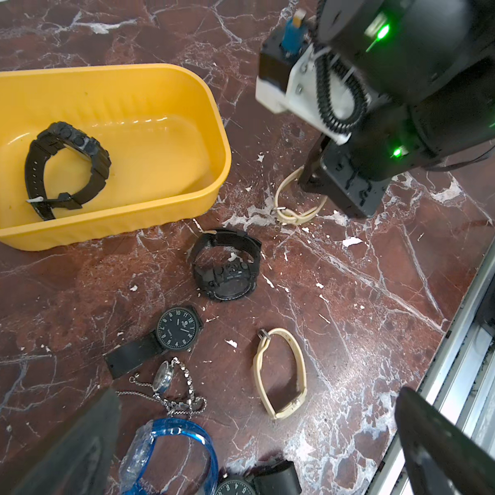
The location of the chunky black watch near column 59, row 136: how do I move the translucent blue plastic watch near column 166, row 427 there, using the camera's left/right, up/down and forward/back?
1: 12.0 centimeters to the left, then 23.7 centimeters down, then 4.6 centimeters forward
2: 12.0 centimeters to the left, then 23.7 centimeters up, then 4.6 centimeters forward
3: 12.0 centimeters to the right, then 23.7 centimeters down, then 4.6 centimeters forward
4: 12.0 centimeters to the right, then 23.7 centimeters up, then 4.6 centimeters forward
2
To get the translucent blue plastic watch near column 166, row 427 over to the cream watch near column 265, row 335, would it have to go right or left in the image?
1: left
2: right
2
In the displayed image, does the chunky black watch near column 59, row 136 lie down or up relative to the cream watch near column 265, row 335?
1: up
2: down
1
